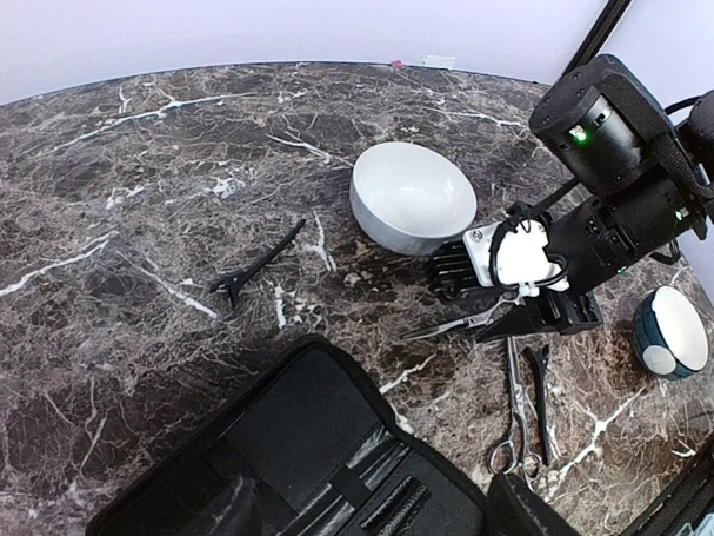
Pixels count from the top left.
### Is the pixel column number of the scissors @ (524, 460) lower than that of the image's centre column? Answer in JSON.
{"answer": "no"}

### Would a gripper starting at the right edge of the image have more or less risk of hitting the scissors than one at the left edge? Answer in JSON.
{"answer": "more"}

